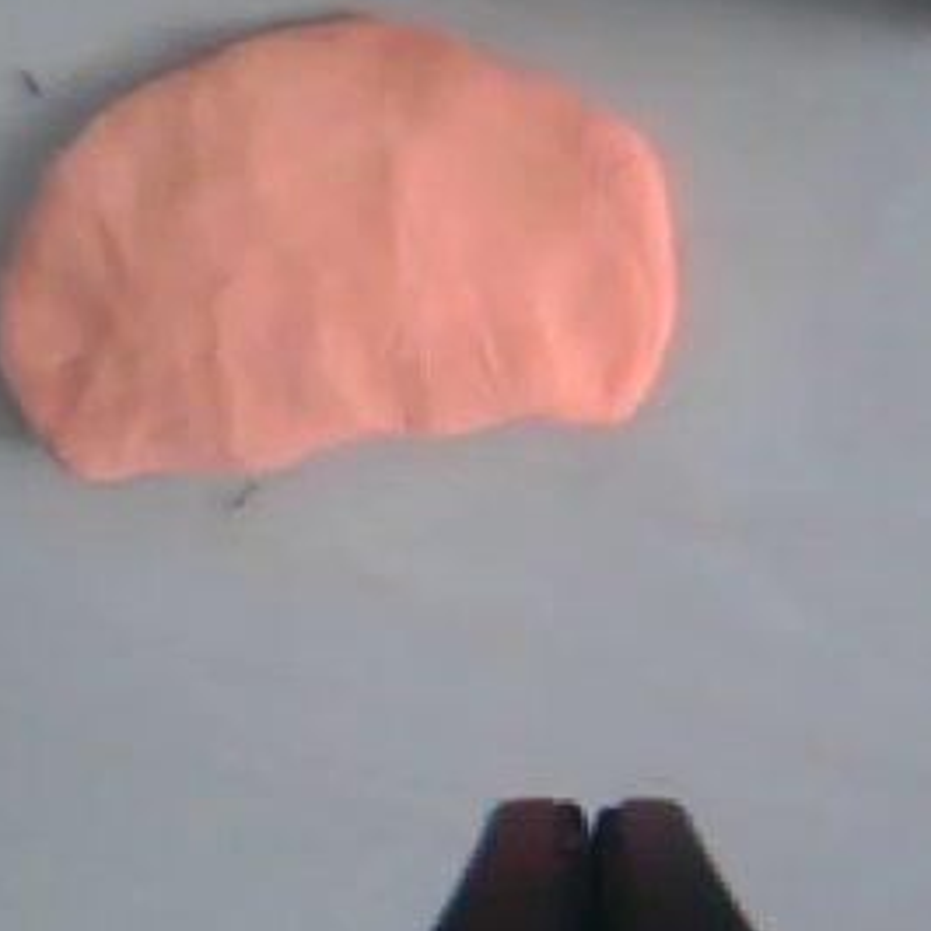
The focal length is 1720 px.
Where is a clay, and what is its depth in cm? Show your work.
Pixel: (351, 229)
Edge pixels: (2, 285), (664, 194)
Size in the image = sqrt((664 - 2)**2 + (285 - 194)**2) = 668 px
Real size ~ 7.5 cm
Distance from the camera = focal length * real size / size in the image = 1720 * 7.5 / 668 = 19.3 cm
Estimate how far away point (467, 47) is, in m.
0.183
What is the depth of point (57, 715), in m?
0.217
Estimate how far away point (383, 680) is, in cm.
20.8
